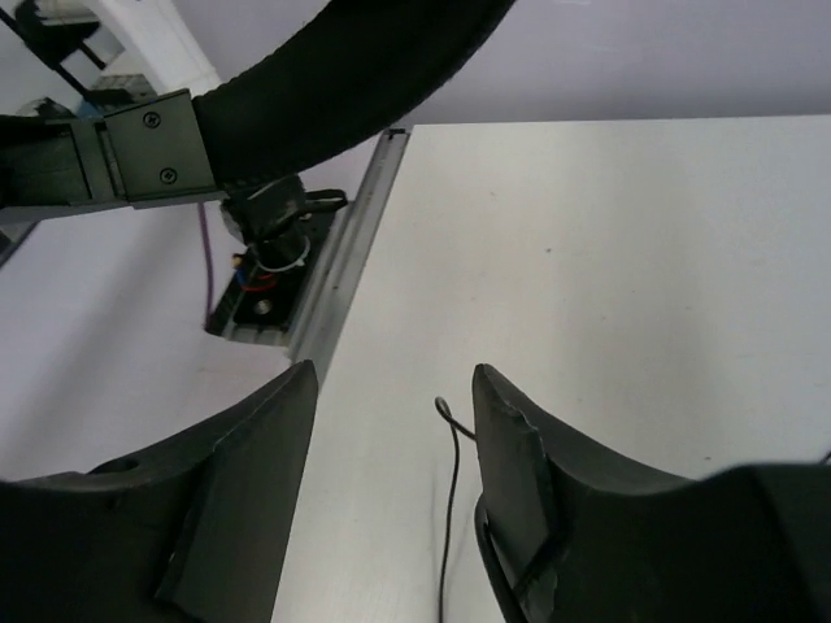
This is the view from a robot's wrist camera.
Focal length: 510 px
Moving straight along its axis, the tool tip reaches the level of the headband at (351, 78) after 4 centimeters.
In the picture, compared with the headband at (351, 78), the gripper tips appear lower.
